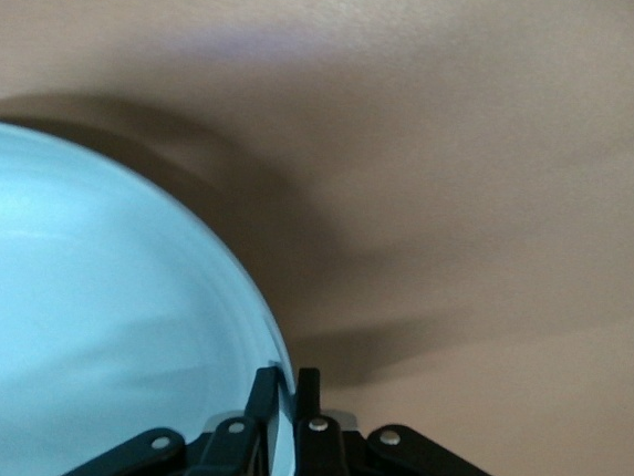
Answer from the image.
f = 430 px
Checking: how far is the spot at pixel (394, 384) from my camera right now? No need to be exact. Close to 180 millimetres.
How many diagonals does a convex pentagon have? A convex pentagon has five diagonals.
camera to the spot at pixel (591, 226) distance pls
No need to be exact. Roughly 150 millimetres.
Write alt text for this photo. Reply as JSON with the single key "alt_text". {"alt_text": "Black gripper fingers at the edge of a light blue round dish, with soft shadows on a tan surface."}
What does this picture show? A close view from a robot's wrist or hand-held gripper shows black gripper fingers at the rim of a round, light blue dish, with a plain tan surface behind it.
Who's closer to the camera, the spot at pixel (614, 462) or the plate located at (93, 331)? The plate located at (93, 331), it seems.
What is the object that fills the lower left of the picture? It is a round, light blue dish that looks like a plate.
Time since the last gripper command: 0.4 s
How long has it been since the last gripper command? 0.4 s
